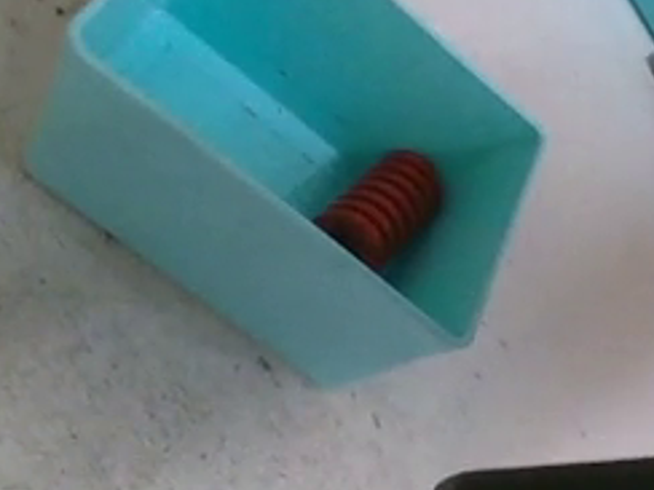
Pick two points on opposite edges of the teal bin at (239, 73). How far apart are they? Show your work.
Actual size: about 11.8 cm
Opposite edges: (179, 281), (417, 22)
Size in pixels = sqrt((417 - 179)^2 + (281 - 22)^2) = 352 px
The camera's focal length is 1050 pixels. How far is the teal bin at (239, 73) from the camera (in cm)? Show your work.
Distance = focal length * actual size / size in pixels = 1050 * 11.8 / 352 = 35.2 cm
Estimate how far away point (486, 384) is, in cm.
41.5
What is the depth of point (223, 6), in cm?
36.9
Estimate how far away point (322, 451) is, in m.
0.356
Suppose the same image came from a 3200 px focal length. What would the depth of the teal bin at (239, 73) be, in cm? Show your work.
Distance = focal length * actual size / size in pixels = 3200 * 11.8 / 352 = 107.3 cm
